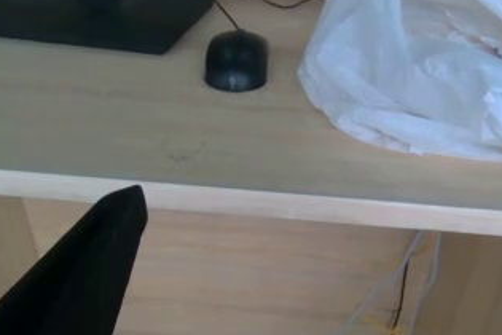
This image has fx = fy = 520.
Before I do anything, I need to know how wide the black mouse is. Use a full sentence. The black mouse has a width of 4.8 centimetres.
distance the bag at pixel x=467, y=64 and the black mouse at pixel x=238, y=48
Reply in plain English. Straight-line distance, the bag at pixel x=467, y=64 to the black mouse at pixel x=238, y=48: 19.4 centimetres.
